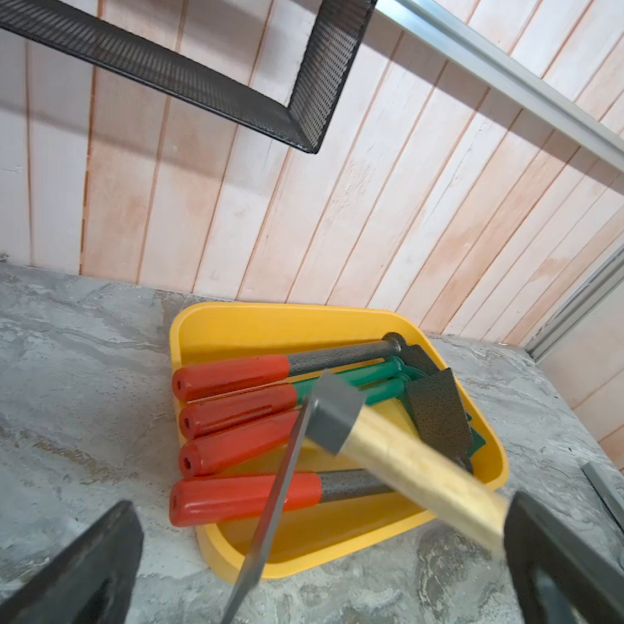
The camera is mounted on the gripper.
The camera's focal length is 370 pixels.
Operator: If the red handle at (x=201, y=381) slid sideways at a constant speed, which way, right or left, would get it out of the photo later?
Robot: right
Operator: Is the red handle closer to the image's right edge than to its left edge?
Robot: no
